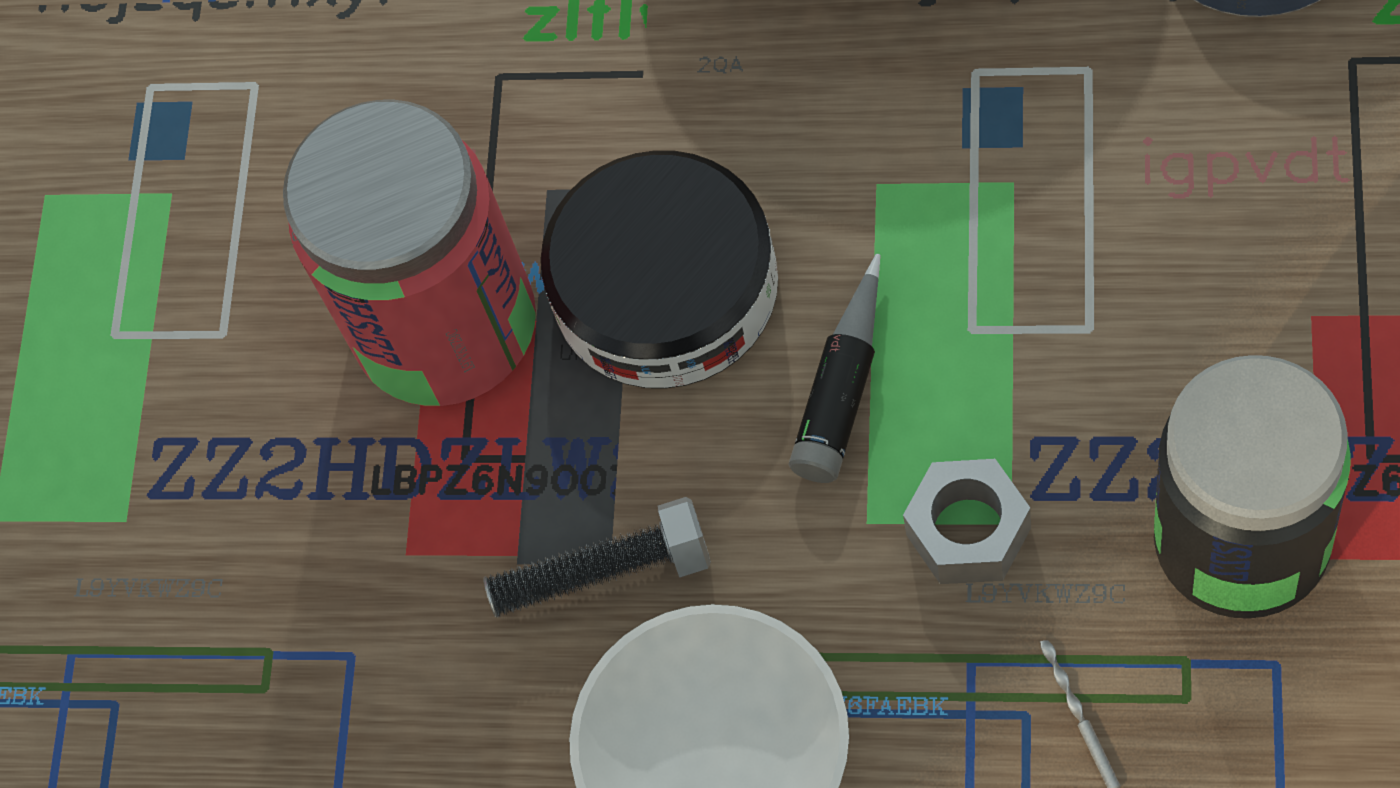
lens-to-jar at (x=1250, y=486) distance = 90 cm.
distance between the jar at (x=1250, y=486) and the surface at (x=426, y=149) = 30 cm.
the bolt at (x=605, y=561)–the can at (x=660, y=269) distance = 11 cm.
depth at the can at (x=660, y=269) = 103 cm.
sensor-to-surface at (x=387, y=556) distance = 103 cm.
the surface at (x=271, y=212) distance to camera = 110 cm.
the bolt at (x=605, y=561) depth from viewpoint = 100 cm.
